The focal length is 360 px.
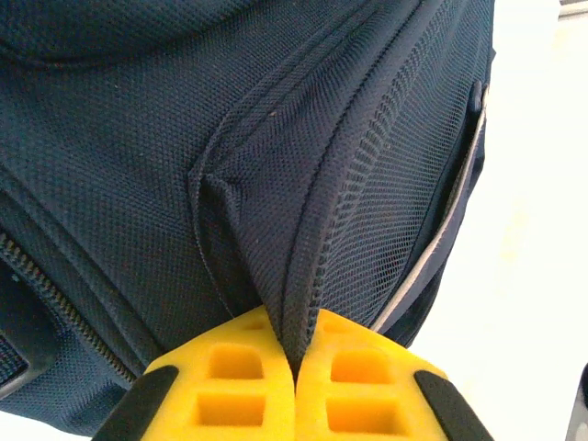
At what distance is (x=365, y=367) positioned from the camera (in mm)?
71

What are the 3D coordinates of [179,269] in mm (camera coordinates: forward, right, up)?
(83, -26, -12)

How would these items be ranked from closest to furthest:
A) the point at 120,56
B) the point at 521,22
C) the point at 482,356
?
1. the point at 120,56
2. the point at 521,22
3. the point at 482,356

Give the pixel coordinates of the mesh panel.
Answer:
[404,165]

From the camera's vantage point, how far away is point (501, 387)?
591mm

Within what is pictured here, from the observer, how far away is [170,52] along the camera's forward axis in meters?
0.076

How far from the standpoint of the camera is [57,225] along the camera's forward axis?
0.242ft

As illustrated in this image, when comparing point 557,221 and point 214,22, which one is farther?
point 557,221

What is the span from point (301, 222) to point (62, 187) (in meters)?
0.050

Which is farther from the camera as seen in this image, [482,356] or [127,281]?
[482,356]

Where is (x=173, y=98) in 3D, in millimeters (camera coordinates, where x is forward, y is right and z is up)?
(76, -25, 26)

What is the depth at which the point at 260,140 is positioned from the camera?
0.264 feet

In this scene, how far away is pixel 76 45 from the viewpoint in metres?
0.068

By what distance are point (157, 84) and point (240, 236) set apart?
37mm

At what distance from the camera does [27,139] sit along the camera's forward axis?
0.070 meters

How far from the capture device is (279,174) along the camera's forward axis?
0.247 ft

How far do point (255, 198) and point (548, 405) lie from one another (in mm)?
683

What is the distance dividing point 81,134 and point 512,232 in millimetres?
657
